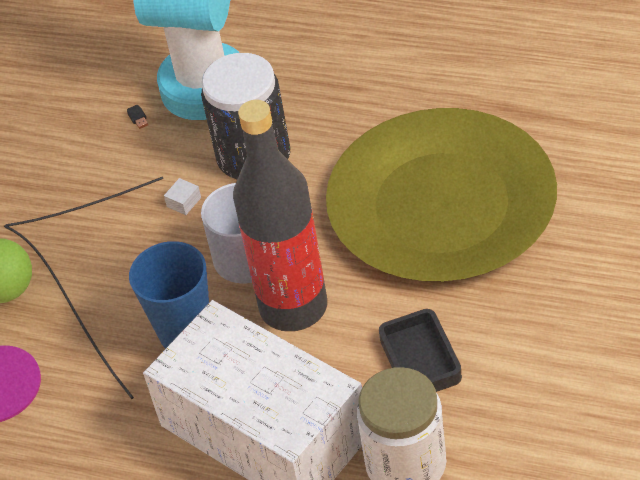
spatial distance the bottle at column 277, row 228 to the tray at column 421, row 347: 0.22 metres
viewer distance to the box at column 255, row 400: 1.59 metres
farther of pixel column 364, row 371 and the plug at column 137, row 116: The plug at column 137, row 116
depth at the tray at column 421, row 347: 1.72 metres
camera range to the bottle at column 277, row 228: 1.63 metres
